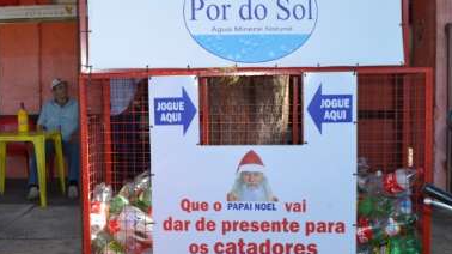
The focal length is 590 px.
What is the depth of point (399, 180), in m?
3.330
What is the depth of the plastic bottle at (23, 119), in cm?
709.4
